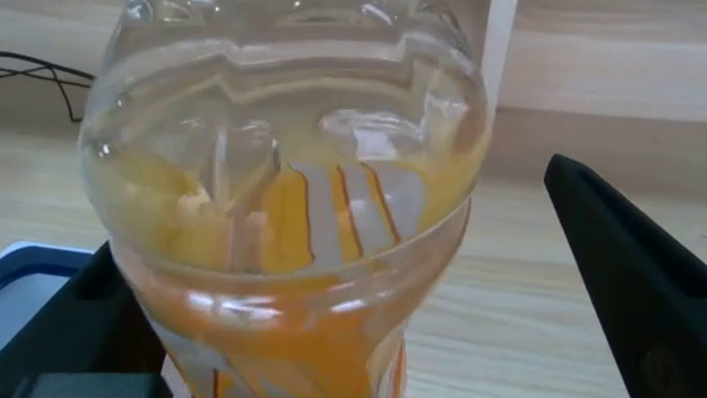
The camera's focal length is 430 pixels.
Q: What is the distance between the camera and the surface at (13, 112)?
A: Around 0.463 m.
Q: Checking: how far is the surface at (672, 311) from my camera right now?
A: Around 0.074 m.
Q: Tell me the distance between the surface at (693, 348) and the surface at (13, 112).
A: Around 0.595 m.
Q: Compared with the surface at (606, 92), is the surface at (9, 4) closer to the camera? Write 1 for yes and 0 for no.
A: 0
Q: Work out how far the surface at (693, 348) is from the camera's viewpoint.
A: Around 0.069 m.
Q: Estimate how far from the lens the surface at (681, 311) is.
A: Around 0.073 m.
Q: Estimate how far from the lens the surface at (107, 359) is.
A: Around 0.068 m.
